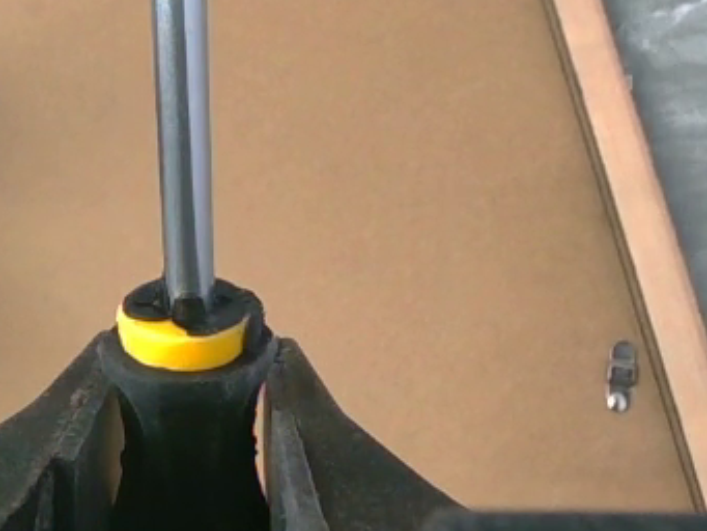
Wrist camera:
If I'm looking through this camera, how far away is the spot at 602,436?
About 0.317 m.

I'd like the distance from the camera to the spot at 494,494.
About 0.320 m.

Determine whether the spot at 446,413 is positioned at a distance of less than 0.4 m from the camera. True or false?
True.

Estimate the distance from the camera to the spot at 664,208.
About 0.321 m.

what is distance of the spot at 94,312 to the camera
About 0.353 m.

